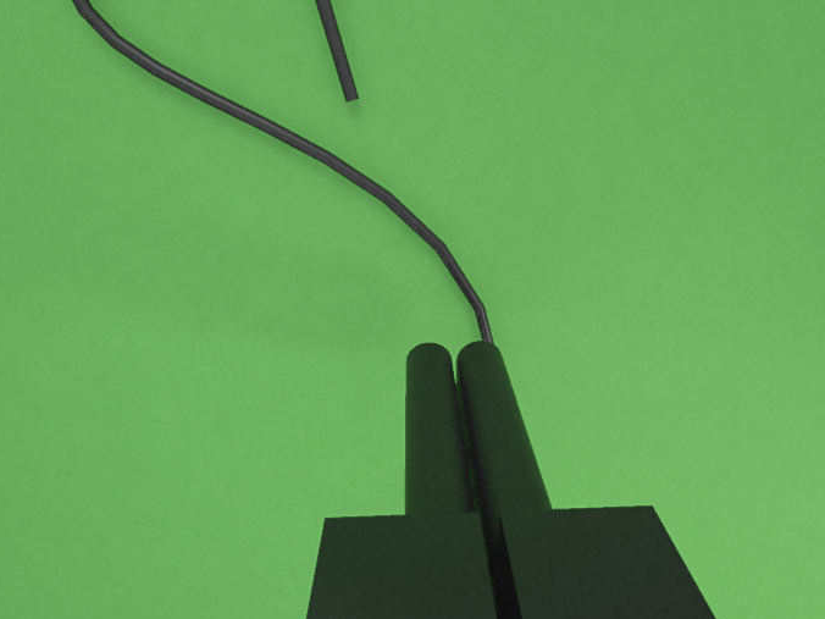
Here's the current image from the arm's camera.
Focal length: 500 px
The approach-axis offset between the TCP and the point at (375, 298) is 2 cm.
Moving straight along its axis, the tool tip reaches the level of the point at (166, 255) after 2 cm.
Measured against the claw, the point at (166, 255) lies left.
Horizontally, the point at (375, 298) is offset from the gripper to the left.
